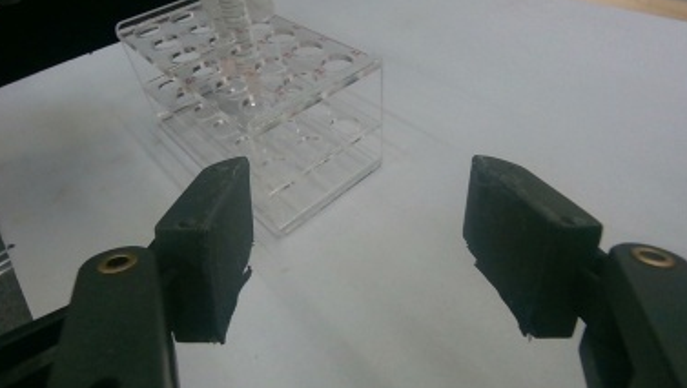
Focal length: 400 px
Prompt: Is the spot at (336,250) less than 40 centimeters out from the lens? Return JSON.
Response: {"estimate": true}

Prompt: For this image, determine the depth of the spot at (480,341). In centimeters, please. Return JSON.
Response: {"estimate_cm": 16.9}

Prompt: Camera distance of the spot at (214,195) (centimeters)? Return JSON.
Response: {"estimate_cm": 8.2}

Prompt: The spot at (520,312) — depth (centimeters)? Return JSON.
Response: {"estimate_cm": 8.4}

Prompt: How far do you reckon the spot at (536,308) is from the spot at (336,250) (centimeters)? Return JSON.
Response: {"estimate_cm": 13.4}

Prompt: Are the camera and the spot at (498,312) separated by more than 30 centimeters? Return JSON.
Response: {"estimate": false}

